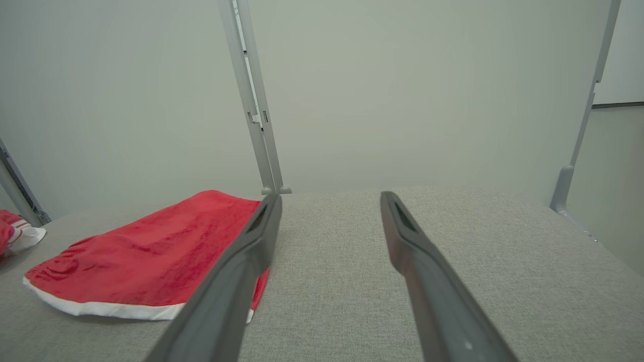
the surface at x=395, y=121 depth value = 758 mm
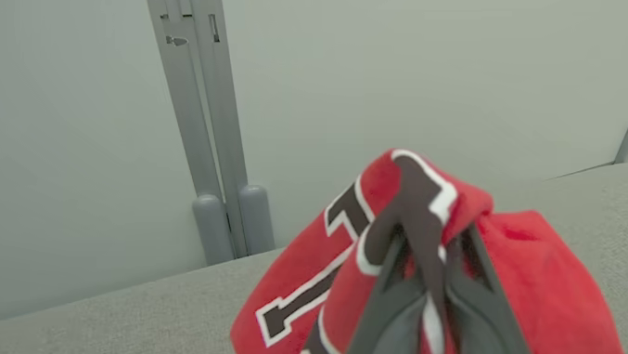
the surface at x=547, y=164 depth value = 968 mm
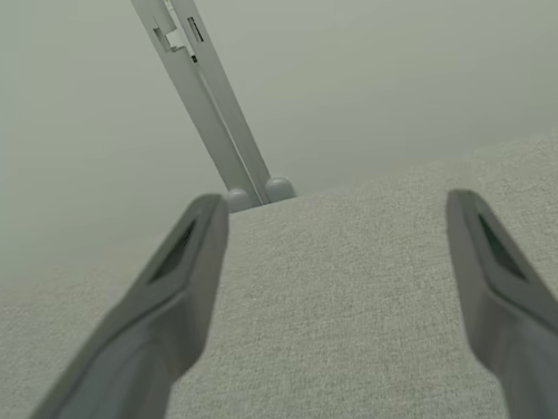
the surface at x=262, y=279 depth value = 393 mm
